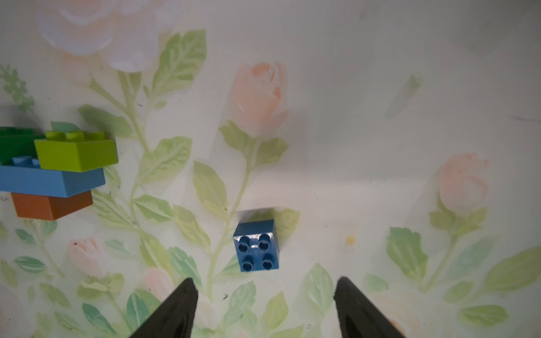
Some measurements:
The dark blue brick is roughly 3.3 centimetres across.
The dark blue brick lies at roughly 14.7 centimetres from the camera.
